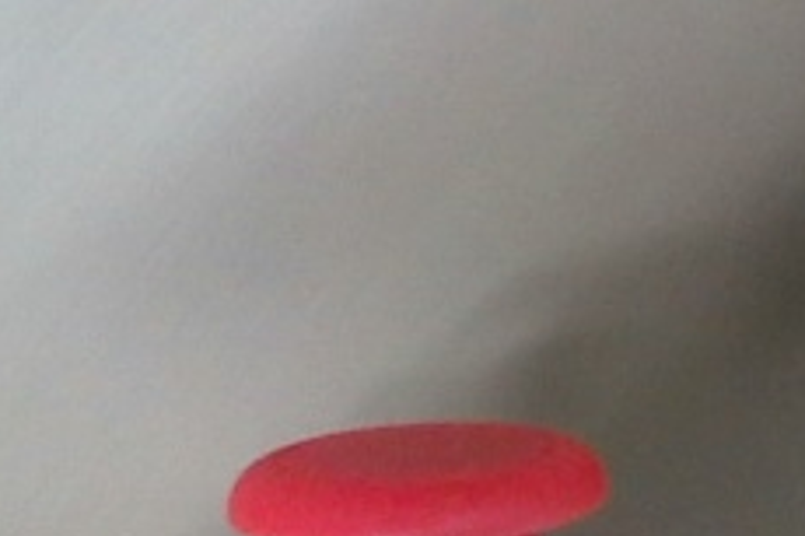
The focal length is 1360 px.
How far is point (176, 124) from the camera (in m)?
0.213
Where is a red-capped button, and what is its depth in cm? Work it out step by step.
Pixel: (411, 513)
Edges: (229, 514), (579, 514)
Size in the image = 579 - 229 = 350 px
True size ~ 3.6 cm
Distance = focal length * true size / size in the image = 1360 * 3.6 / 350 = 14.0 cm
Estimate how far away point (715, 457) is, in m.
0.230
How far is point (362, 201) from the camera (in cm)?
21.8
